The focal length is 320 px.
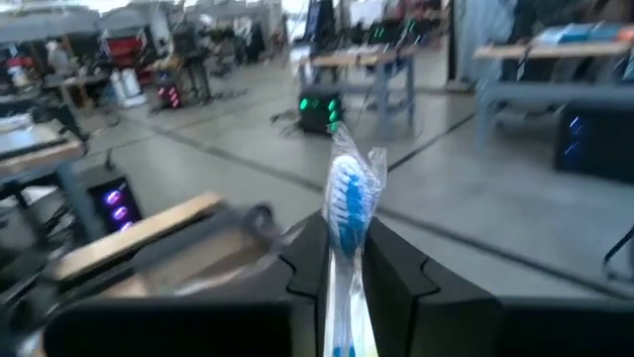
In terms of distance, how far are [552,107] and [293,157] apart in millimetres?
2242

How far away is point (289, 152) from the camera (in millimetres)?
3317

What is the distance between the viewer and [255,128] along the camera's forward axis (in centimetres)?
424.8

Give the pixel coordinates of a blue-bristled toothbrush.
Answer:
(348, 202)

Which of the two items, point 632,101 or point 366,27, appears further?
point 366,27

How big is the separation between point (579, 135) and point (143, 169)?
3824 mm

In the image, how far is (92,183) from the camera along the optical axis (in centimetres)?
198.2

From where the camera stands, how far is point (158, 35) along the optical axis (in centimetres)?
575.4

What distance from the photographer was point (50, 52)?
5.118 meters

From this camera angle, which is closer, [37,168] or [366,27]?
[37,168]

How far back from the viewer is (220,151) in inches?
143.28

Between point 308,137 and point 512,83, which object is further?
point 308,137

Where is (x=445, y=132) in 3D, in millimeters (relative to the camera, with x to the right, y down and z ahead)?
(1311, -449, 3243)

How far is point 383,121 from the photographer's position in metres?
3.345

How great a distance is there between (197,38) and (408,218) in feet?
17.327

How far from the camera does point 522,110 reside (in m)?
2.769

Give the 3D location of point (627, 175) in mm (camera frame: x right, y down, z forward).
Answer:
(1939, -11, 1983)

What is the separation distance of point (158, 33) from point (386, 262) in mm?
6863
